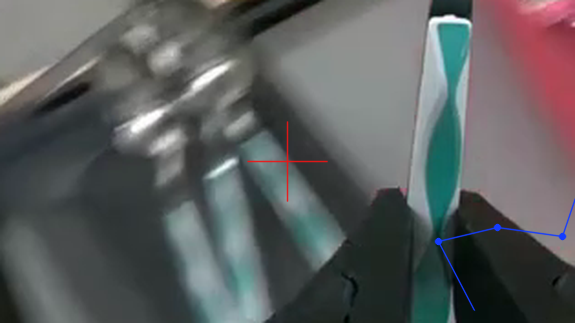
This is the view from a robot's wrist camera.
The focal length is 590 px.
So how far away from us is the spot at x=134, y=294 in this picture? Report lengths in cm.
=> Around 34cm.
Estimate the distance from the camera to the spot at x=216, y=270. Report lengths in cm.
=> Around 28cm.
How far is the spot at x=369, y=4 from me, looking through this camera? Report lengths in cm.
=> Around 34cm.
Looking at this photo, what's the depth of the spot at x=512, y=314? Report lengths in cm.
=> Around 6cm.
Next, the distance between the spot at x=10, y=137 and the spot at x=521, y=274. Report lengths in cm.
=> Around 27cm.
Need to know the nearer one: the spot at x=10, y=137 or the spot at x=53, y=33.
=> The spot at x=10, y=137.
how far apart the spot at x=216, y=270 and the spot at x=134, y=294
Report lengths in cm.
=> Around 7cm.
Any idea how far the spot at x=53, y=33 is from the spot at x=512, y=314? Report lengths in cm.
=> Around 128cm.
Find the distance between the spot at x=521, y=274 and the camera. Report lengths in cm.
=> Around 7cm.
